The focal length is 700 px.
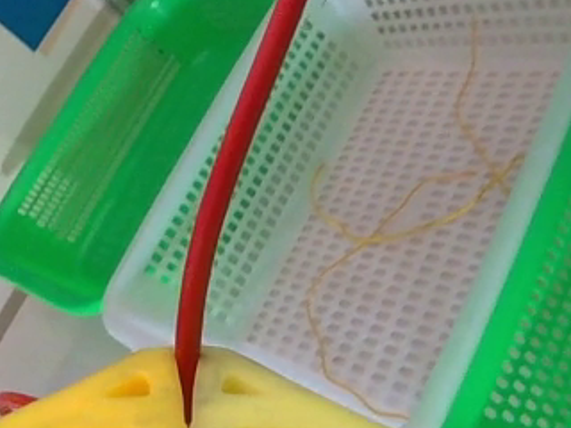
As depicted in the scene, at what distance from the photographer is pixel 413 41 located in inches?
22.74

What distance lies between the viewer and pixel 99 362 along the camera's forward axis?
62.7 centimetres

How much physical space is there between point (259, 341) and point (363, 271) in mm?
93

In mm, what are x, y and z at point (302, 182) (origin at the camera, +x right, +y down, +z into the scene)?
(12, -26, 577)

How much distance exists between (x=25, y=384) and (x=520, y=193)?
1.683ft

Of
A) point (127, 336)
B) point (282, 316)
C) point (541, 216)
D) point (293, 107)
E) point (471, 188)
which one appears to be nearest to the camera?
point (541, 216)

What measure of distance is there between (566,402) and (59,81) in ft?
2.12

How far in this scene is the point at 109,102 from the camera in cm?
73.5

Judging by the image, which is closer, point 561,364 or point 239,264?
point 561,364

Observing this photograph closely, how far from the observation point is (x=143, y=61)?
2.488 feet

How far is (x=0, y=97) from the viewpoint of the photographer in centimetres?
75.8

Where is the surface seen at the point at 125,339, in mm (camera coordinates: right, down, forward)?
(-105, 82, 460)

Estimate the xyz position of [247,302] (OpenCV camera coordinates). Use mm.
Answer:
(-31, 67, 549)

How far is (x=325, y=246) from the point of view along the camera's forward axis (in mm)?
540

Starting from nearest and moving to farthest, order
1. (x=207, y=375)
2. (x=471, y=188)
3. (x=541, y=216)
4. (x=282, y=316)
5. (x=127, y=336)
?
1. (x=207, y=375)
2. (x=541, y=216)
3. (x=127, y=336)
4. (x=471, y=188)
5. (x=282, y=316)

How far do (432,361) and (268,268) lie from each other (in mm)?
155

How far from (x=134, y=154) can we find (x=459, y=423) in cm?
51.6

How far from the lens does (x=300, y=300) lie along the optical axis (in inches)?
20.75

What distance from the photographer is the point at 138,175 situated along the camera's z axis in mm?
740

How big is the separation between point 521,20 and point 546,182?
19.9 cm

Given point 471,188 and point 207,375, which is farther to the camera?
point 471,188

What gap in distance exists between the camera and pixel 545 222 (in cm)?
34.9

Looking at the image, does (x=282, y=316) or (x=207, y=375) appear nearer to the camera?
(x=207, y=375)
